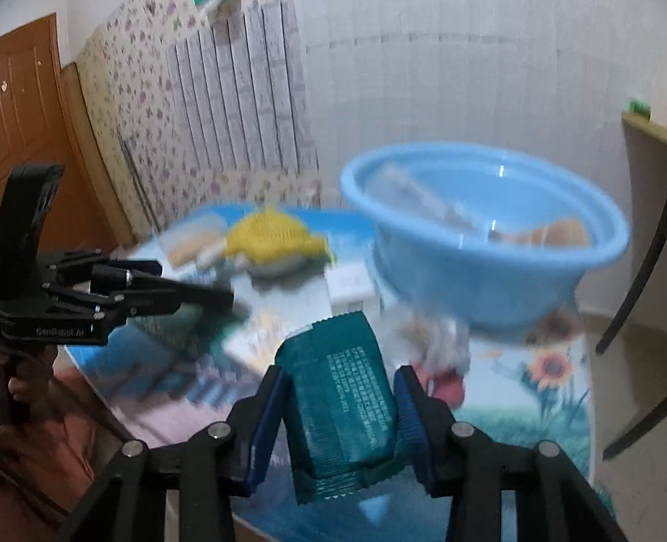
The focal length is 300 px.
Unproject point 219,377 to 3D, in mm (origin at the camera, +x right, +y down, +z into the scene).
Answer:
(-85, 77, 202)

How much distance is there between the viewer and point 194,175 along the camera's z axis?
120.8 centimetres

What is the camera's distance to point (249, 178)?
1.090 m

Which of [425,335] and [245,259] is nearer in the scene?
[425,335]

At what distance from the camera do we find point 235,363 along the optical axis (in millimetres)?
212

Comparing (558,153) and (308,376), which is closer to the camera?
(308,376)

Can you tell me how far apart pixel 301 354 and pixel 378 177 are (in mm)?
134

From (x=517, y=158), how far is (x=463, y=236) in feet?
0.782

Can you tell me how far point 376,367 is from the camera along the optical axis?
112 mm

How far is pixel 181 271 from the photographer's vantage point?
1.111 feet

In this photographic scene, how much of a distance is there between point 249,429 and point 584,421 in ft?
0.672

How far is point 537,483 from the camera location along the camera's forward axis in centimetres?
4.7

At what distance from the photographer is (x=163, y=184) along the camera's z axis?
1.343m

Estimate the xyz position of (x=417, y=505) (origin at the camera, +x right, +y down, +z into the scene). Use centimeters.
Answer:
(4.3, 12.0, 11.6)

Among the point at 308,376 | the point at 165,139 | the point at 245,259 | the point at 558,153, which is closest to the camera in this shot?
the point at 308,376

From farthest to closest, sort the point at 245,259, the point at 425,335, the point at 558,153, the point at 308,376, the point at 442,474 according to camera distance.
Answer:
the point at 558,153 → the point at 245,259 → the point at 425,335 → the point at 308,376 → the point at 442,474

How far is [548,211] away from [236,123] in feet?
3.347

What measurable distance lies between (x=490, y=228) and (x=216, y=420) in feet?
1.095

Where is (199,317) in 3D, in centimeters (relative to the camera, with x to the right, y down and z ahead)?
(-12.7, 4.2, 26.1)

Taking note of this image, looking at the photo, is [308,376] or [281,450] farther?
[281,450]

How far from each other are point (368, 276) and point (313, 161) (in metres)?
0.786

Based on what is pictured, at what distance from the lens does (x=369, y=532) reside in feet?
0.353

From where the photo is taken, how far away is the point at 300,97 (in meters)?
0.808
